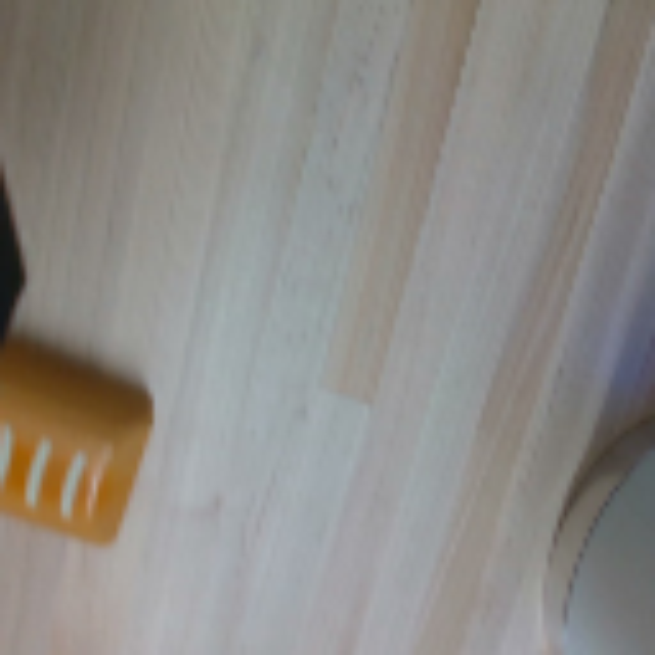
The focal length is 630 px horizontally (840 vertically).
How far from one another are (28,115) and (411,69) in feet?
0.531

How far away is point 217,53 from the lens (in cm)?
26.4

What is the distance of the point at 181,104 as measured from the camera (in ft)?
0.870

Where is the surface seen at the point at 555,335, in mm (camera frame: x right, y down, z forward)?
(124, 4, 347)

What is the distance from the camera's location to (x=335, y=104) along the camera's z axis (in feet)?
0.926

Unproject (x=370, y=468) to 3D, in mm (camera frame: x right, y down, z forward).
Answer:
(23, 57, 336)

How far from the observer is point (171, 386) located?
0.295m

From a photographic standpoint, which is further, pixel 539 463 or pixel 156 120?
pixel 539 463

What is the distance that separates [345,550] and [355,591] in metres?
0.022

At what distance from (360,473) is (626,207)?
176 mm

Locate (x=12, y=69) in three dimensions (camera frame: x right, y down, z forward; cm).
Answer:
(-12.1, -7.4, 24.5)

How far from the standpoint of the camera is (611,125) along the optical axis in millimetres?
320

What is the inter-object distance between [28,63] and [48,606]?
0.187 m

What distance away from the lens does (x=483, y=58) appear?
0.295 m

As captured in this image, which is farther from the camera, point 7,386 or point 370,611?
point 370,611

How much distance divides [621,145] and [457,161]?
3.53 inches

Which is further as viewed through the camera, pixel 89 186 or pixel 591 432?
pixel 591 432

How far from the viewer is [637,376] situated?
14.38 inches

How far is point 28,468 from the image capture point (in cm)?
26.3

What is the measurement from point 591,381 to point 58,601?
0.293m

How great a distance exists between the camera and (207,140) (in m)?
0.271
